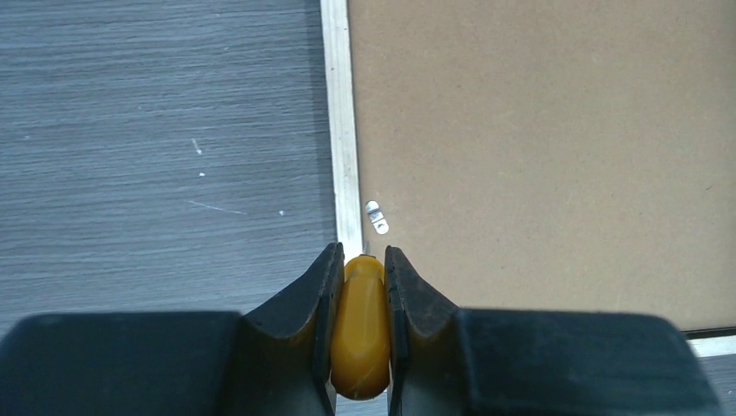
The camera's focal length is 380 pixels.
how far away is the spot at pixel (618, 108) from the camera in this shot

24.2 centimetres.

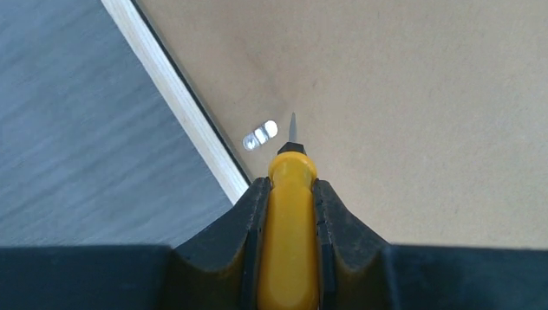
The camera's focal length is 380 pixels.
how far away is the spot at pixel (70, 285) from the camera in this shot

3.4 centimetres.

